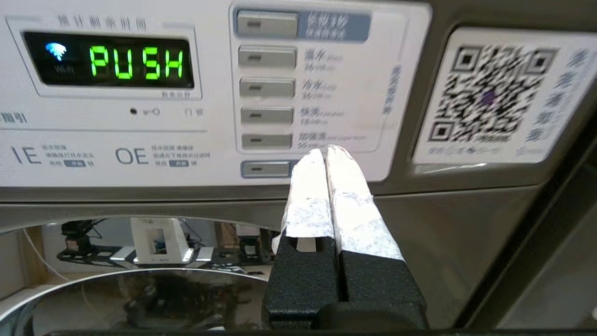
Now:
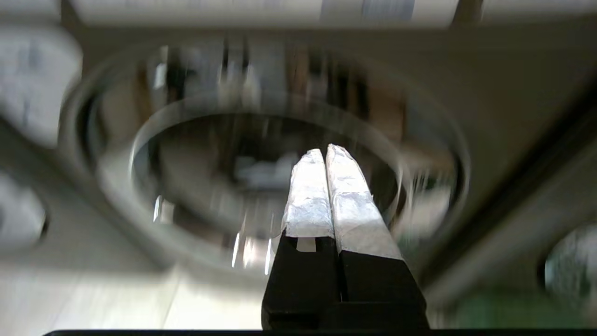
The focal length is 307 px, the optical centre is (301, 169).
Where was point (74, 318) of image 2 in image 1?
out of view
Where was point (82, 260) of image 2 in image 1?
out of view
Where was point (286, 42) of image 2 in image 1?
[199, 210]
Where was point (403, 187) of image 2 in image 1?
out of view
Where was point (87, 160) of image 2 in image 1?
out of view
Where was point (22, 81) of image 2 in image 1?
out of view
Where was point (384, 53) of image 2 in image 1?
hidden
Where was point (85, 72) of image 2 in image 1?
out of view
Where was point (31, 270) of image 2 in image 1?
out of view
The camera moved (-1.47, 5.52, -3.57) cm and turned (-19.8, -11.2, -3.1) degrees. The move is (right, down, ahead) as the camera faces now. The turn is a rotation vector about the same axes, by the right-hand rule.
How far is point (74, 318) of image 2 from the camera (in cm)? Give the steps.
In image 1: out of view, so can't triangulate
Depth ≈ 93.9 cm
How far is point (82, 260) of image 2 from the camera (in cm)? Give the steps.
In image 1: out of view, so can't triangulate
Depth ≈ 87.3 cm
